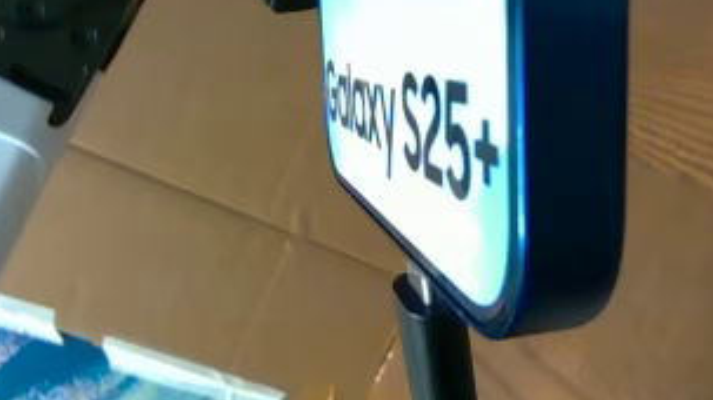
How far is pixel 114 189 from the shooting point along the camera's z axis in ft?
3.036

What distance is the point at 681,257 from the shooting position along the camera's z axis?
530 millimetres

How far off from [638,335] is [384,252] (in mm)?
479

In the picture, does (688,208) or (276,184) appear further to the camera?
(276,184)

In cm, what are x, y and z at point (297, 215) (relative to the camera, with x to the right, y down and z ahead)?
(-7.0, 1.9, 96.3)

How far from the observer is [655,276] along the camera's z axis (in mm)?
551

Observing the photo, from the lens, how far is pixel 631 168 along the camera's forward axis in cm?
64.0

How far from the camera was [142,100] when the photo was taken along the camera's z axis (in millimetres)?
906

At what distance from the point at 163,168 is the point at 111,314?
0.631 ft

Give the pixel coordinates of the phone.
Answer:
[476,41]

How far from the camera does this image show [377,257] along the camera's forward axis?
99.1 cm

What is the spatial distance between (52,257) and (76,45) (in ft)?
2.504

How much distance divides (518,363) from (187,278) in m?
0.454

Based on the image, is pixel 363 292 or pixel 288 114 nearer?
pixel 288 114

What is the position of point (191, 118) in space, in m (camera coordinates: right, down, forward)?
(-0.190, -0.095, 0.919)

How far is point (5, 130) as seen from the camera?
0.777 ft

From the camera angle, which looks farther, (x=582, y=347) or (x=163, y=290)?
(x=163, y=290)

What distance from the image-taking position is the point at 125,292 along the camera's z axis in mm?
956
